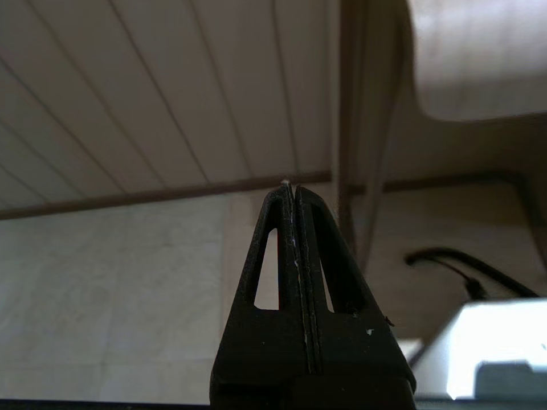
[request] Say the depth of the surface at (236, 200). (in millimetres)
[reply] About 1152mm.
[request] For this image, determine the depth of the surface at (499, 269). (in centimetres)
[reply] Maybe 92.1cm.
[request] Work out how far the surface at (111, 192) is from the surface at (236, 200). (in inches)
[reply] I'd say 16.1in.
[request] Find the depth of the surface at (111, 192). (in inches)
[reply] Estimated at 46.5in.
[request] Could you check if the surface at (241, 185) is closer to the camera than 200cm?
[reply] yes
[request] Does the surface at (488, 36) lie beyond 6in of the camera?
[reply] yes
